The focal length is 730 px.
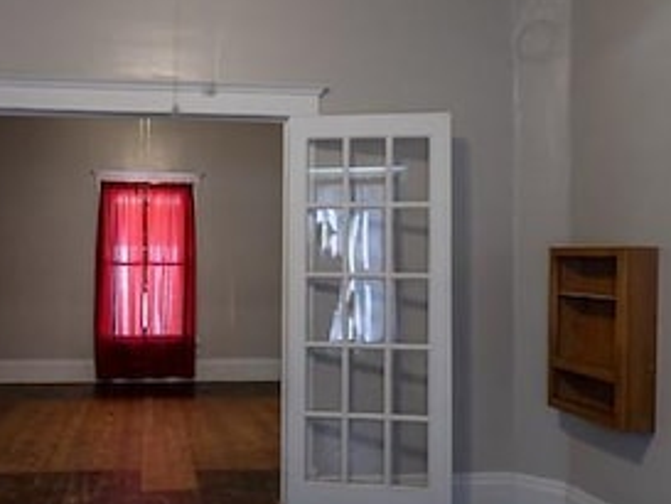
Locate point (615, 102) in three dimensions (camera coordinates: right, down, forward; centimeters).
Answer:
(117, -64, 342)

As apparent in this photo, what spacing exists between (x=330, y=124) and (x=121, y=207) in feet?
14.6

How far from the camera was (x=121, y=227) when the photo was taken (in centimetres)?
738

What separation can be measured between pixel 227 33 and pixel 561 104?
1634mm

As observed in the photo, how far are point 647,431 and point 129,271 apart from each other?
214 inches

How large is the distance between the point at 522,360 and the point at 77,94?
2.49m

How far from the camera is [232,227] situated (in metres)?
7.81

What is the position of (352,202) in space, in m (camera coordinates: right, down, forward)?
(0.06, -0.23, 3.58)

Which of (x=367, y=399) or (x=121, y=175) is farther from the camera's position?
(x=121, y=175)

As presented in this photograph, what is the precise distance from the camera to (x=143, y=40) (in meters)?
3.40

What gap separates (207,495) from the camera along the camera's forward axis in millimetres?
3854

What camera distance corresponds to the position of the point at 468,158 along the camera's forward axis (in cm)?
377

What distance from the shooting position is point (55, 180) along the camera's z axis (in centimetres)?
729

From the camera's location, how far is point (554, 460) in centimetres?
371

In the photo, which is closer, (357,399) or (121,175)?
(357,399)

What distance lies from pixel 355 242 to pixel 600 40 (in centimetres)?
139

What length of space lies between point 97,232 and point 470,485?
4.99 m

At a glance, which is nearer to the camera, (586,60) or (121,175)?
(586,60)

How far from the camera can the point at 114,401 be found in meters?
6.41

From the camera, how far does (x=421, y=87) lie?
148 inches

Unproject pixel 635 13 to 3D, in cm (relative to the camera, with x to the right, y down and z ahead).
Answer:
(120, -98, 331)
